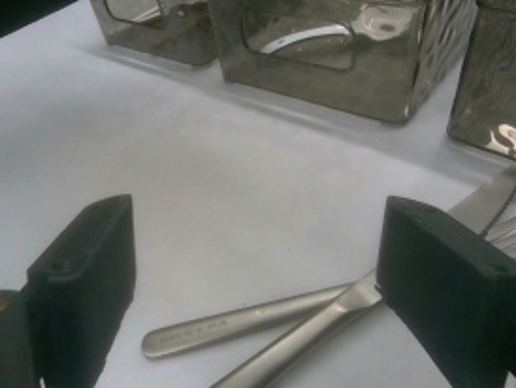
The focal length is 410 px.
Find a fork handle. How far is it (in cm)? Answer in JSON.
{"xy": [204, 330], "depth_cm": 17.6}
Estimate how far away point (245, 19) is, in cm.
27.4
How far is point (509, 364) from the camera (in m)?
0.067
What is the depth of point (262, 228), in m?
0.215
